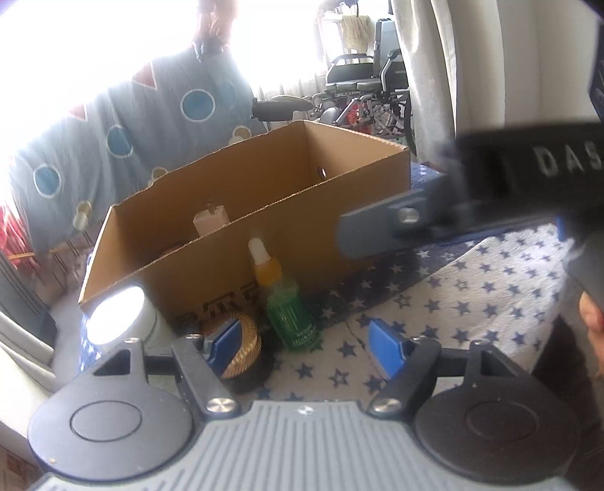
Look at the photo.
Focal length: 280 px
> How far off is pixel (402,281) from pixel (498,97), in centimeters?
About 107cm, straight-line.
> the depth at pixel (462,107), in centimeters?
I'd estimate 84cm.
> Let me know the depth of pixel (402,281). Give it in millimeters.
Roughly 262mm from the viewpoint.
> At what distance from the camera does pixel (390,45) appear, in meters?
Close to 1.37m.
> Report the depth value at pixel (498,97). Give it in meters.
Roughly 0.78m from the viewpoint.
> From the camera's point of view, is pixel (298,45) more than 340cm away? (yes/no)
No
